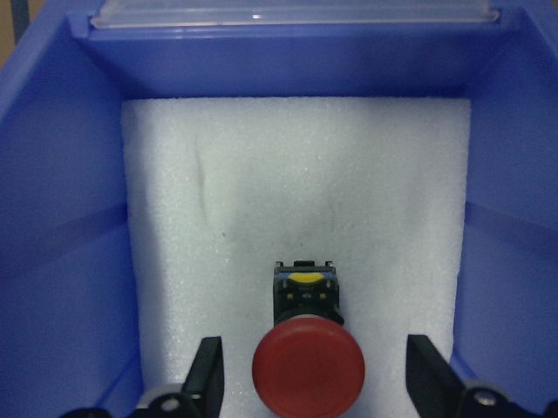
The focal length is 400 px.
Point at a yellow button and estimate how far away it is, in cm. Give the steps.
Position in the image: (301, 278)
Endpoints: (289, 278), (323, 278)
Size in the image = 323 - 289 = 34 px
Actual size ~ 1.4 cm
Distance from the camera = focal length * actual size / size in the image = 400 * 1.4 / 34 = 16.5 cm
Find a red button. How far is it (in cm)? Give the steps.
Position in the image: (309, 361)
Endpoints: (253, 367), (364, 367)
Size in the image = 364 - 253 = 111 px
Actual size ~ 3.7 cm
Distance from the camera = focal length * actual size / size in the image = 400 * 3.7 / 111 = 13.3 cm
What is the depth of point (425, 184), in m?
0.201
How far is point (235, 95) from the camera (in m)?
0.199
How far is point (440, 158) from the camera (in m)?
0.198
